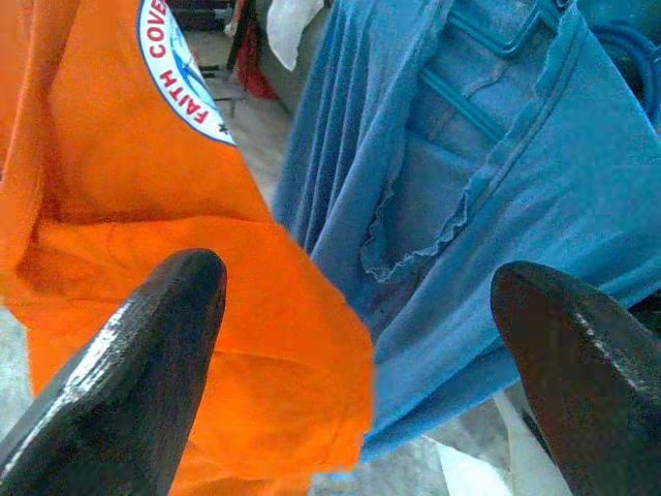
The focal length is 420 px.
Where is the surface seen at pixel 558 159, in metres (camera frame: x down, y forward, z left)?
(-0.051, 0.240, -0.132)

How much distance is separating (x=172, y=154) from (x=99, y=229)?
1.41 inches

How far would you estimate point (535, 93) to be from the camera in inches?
9.42

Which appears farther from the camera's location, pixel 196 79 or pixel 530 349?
pixel 196 79

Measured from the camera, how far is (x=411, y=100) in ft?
1.009

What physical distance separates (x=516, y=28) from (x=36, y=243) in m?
0.268

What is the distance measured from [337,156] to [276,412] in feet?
0.838

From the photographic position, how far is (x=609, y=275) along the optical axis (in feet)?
0.750

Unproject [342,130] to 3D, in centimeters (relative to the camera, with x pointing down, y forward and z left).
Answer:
(-10.2, 36.3, -0.8)

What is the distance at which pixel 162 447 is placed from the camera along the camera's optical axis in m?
0.068

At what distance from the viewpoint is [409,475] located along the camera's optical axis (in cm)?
76.5

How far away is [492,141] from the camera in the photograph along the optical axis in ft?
0.899

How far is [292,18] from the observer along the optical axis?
94.5 cm

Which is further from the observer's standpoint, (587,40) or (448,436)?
(448,436)

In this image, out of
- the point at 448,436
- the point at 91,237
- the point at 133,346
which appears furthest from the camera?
the point at 448,436

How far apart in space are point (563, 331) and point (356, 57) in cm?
30.6

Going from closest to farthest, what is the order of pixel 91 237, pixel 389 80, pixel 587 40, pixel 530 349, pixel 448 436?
pixel 530 349, pixel 91 237, pixel 587 40, pixel 389 80, pixel 448 436

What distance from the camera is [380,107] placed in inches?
12.28

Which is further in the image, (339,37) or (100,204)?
(339,37)

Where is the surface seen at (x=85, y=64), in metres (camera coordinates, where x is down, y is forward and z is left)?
(-0.061, 0.137, 0.083)

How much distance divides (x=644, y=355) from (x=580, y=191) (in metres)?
0.201

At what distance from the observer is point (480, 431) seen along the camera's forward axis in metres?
0.855

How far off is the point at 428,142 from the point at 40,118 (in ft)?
0.803
